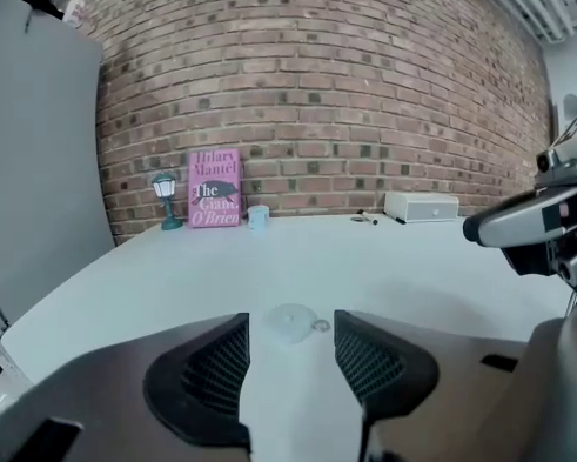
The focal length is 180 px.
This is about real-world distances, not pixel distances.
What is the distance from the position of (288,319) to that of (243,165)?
50.1 cm

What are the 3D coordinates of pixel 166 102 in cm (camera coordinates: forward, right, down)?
(45.8, -42.0, -43.4)

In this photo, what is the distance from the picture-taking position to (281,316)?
206 mm

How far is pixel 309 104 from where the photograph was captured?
0.501m

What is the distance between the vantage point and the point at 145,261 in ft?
1.095

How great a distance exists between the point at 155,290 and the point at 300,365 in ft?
0.826

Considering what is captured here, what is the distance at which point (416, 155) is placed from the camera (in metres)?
0.575

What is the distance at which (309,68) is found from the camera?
1.502 feet

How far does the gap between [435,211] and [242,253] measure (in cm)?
61.1

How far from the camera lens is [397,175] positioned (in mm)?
598

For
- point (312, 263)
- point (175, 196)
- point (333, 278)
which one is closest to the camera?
point (333, 278)

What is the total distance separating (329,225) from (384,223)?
6.90 inches

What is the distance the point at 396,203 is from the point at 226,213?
21.81 inches

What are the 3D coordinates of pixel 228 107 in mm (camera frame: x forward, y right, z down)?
(489, -196, -396)

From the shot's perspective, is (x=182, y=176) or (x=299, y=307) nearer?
(x=299, y=307)

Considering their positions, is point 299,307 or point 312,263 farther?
point 312,263

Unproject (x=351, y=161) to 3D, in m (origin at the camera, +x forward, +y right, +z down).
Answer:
(0.573, 0.221, -0.243)

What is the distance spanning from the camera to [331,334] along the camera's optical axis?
17.6 centimetres

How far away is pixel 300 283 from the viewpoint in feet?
0.873

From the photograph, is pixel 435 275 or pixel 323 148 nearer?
pixel 435 275

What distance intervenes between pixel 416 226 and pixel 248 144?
1.942 feet

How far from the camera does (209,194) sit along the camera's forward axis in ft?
1.668

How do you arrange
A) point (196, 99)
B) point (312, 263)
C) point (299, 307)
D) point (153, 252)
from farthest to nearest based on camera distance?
1. point (196, 99)
2. point (153, 252)
3. point (312, 263)
4. point (299, 307)
